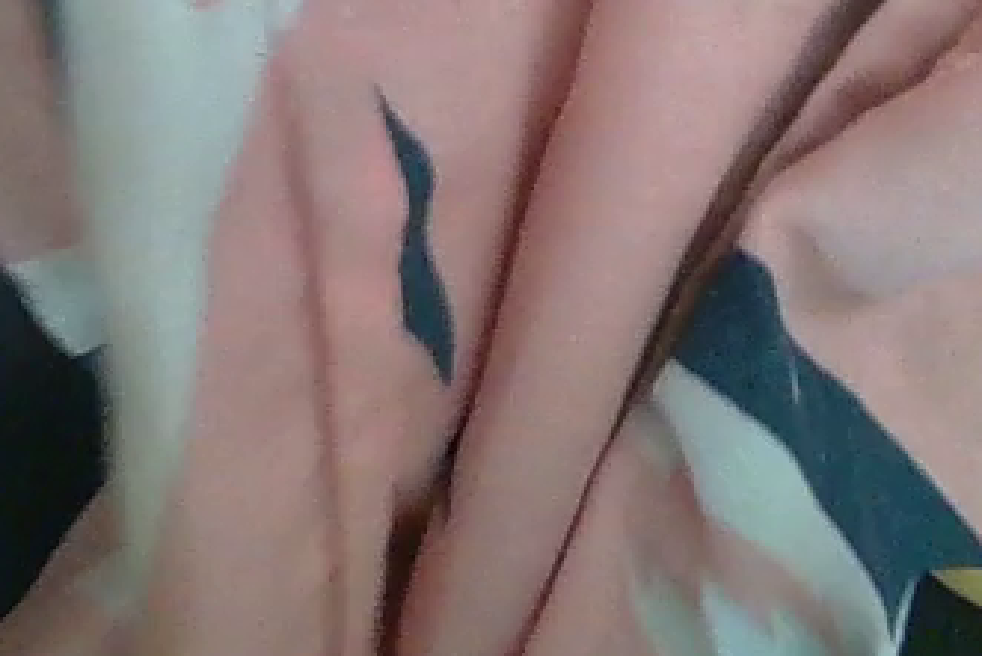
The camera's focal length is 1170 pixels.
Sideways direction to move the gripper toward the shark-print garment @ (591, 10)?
right
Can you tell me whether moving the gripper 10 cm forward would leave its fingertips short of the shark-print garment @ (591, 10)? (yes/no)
no
